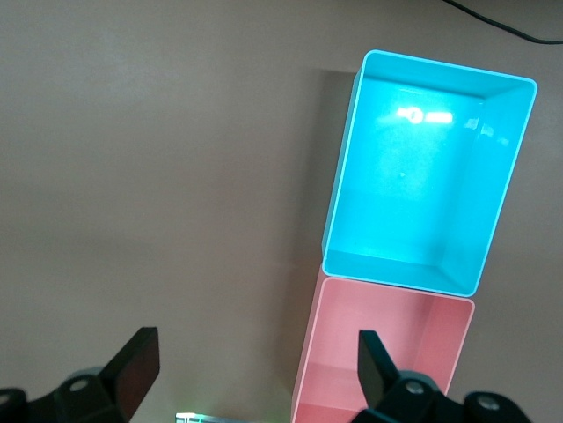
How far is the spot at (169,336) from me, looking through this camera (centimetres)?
I'd say 64.0 centimetres.
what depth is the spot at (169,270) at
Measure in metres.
About 0.613 metres from the camera.
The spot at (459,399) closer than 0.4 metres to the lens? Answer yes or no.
no
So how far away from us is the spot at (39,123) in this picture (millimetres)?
Somewhere near 560 millimetres.
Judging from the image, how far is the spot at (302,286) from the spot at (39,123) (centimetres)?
Just about 52.6 centimetres.
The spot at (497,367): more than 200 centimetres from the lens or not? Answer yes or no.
no
